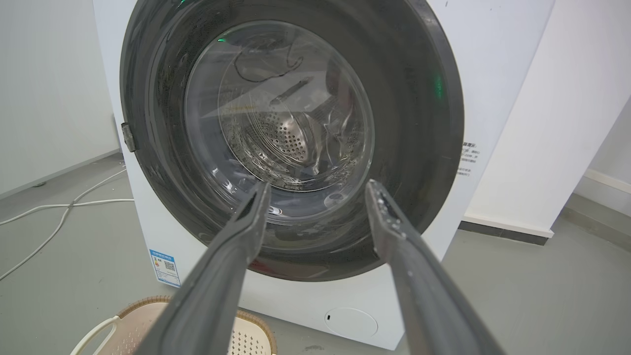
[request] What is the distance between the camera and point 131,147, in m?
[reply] 0.397
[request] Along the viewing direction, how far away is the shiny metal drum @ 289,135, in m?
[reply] 0.412
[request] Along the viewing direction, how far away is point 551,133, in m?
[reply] 0.764
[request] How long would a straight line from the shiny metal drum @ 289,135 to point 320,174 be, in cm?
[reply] 8.5
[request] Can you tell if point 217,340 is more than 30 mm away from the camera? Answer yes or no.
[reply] yes
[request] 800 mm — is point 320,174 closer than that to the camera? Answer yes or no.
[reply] yes
